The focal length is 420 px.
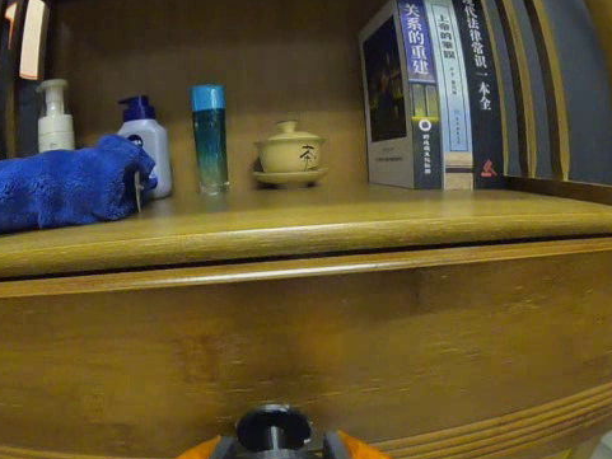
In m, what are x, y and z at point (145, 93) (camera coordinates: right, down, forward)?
(-0.209, -0.216, 0.504)

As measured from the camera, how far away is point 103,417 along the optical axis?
5.41 inches

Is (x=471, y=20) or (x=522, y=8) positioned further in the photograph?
(x=471, y=20)

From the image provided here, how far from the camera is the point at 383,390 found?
0.149 metres

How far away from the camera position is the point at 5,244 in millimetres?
203

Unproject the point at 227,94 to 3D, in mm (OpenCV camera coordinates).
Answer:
(-101, -208, 522)

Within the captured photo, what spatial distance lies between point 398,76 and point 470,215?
267 mm

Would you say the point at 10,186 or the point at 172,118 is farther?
the point at 172,118

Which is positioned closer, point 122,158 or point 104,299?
point 104,299

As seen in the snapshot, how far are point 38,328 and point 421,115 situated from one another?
1.249ft

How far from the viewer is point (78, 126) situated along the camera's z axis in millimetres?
495

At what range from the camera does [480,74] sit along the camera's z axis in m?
0.383

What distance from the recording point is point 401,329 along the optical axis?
0.146 metres

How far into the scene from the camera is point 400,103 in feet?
1.375

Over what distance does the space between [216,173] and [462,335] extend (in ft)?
1.272

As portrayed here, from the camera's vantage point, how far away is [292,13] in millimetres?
513

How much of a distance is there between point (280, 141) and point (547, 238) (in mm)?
318

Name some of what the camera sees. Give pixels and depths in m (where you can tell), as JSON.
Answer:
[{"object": "rolled blue towel", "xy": [32, 187], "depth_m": 0.235}, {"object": "blue-capped bottle", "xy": [146, 139]}, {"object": "white pump bottle", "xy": [54, 117], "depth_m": 0.419}, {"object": "countertop", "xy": [267, 232], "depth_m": 0.187}, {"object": "lidded tea cup", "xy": [289, 151], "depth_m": 0.461}, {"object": "teal bottle", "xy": [209, 139], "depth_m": 0.462}]
